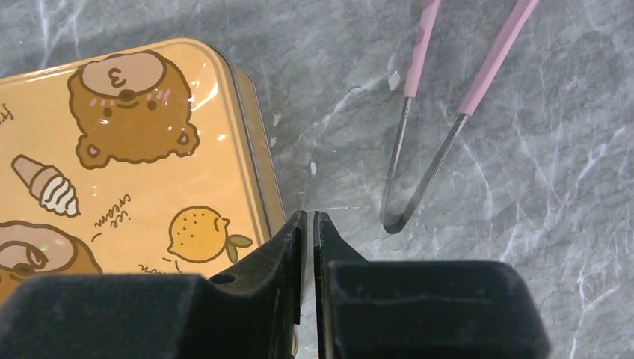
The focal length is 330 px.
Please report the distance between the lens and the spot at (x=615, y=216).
It's about 8.4 inches away.
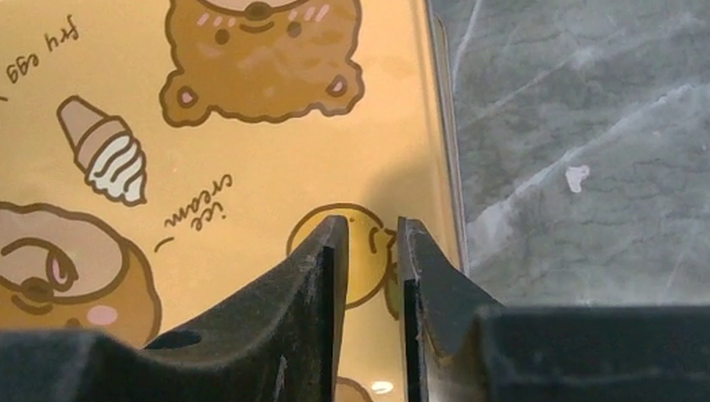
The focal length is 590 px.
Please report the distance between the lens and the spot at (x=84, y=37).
It's about 7.0 inches away.
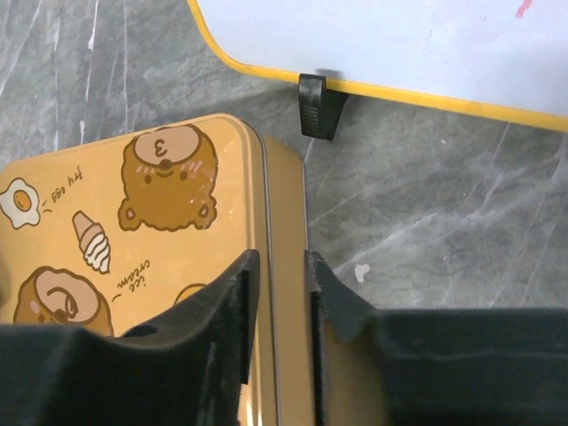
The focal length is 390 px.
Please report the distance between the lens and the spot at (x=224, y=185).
It's about 6.8 inches away.
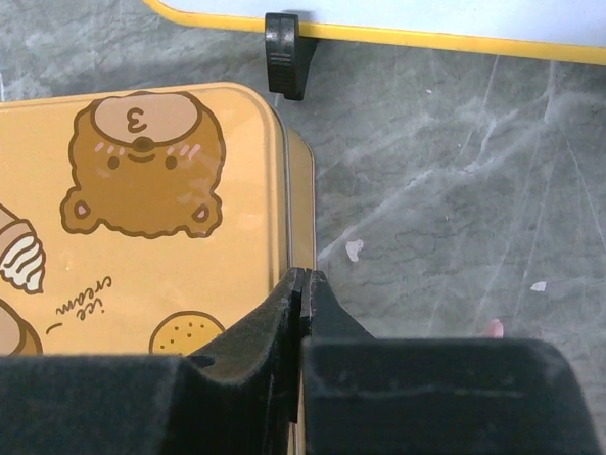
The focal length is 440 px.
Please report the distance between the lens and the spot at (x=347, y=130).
It's about 7.9 inches away.
